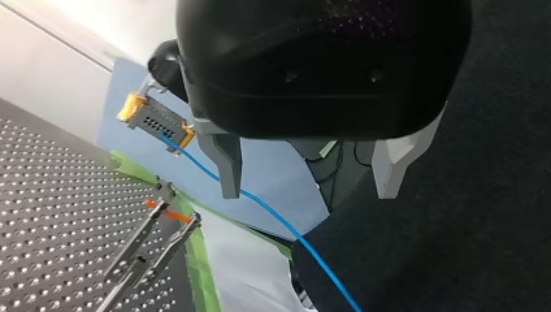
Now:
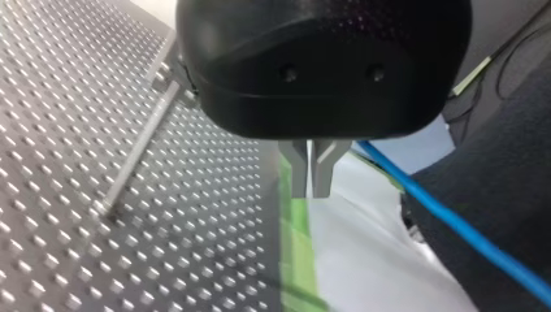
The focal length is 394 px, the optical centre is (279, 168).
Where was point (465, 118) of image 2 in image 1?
[332, 179]
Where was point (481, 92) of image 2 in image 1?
[342, 157]
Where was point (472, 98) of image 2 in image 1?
[336, 161]
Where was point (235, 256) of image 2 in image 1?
out of view
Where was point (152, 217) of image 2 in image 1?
out of view
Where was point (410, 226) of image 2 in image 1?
[300, 292]
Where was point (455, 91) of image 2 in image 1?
[321, 154]
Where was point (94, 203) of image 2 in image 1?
out of view
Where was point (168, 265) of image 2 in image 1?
out of view
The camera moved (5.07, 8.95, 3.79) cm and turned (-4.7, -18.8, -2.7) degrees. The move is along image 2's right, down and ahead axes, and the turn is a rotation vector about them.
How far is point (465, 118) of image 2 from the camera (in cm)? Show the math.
In image 1: (332, 179)
Lens distortion: small
Without the rotation = (332, 179) rotated by (4.7, 18.8, 2.7) degrees = (475, 152)
Parallax in y = 152 - 118 = 34 px
Pixels from centre = 152 - 168 = -16 px
Depth = (focal length * move down - pixels from centre * move ahead) / parallax = (394 * 8.95 - (-16) * 3.79) / 34 = (3526.3 - (-60.64)) / 34 = 3586.94 / 34 = 105.5 cm
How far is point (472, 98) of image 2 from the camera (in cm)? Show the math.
In image 1: (336, 161)
Lens distortion: small
Without the rotation = (336, 161) rotated by (4.7, 18.8, 2.7) degrees = (482, 132)
Parallax in y = 132 - 98 = 34 px
Pixels from centre = 132 - 168 = -36 px
Depth = (focal length * move down - pixels from centre * move ahead) / parallax = (394 * 8.95 - (-36) * 3.79) / 34 = (3526.3 - (-136.44)) / 34 = 3662.74 / 34 = 107.7 cm
